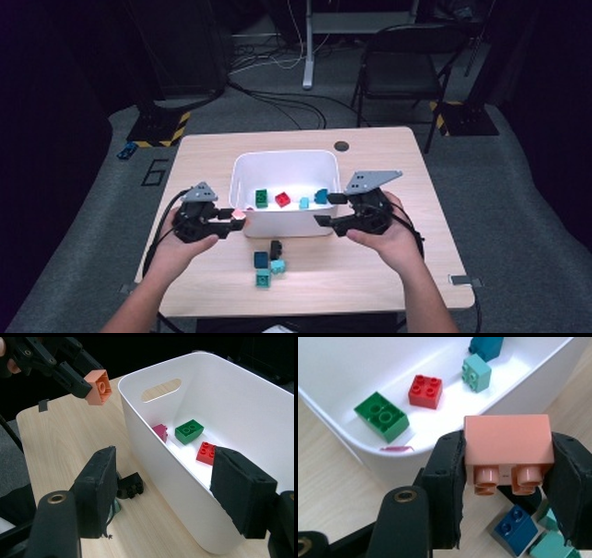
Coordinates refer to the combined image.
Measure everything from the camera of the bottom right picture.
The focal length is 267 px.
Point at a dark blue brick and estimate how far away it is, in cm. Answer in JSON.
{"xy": [515, 529], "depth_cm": 23.3}
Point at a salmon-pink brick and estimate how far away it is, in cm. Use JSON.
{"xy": [506, 446], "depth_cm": 8.4}
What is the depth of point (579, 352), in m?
0.239
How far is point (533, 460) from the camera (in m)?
0.083
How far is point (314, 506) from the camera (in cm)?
25.4
